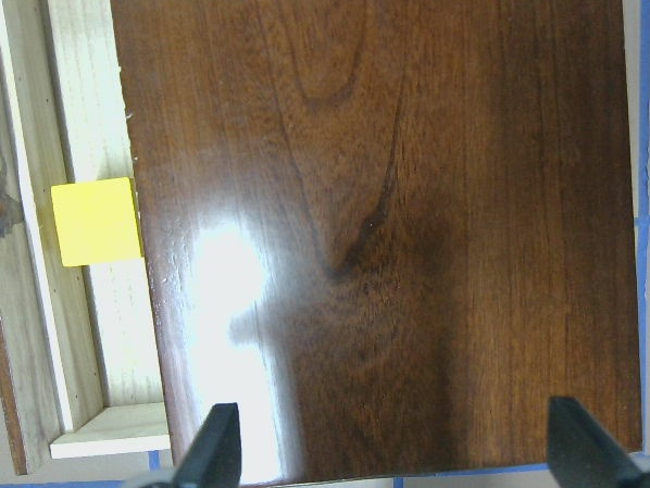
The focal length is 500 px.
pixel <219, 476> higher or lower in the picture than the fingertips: lower
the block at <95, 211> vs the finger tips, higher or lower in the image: higher
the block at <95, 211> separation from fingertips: 232 mm
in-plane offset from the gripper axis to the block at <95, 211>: left: 169 mm, then up: 52 mm
